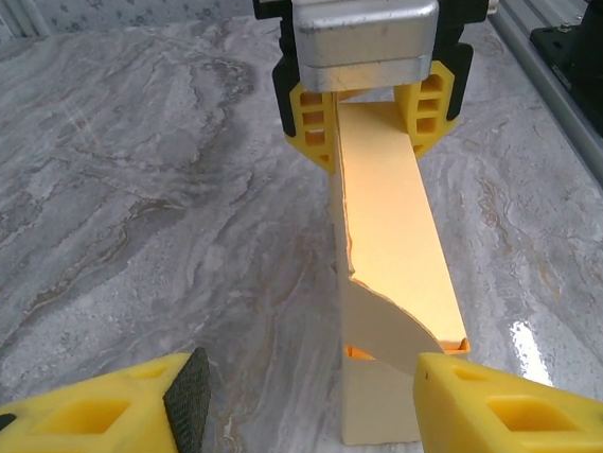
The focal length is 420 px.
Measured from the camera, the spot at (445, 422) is 2.9 inches away.
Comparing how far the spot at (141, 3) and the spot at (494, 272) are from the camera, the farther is the spot at (141, 3).
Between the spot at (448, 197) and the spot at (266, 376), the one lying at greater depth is the spot at (448, 197).
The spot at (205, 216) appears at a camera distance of 13.1 inches.
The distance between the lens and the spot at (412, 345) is 5.2 inches.
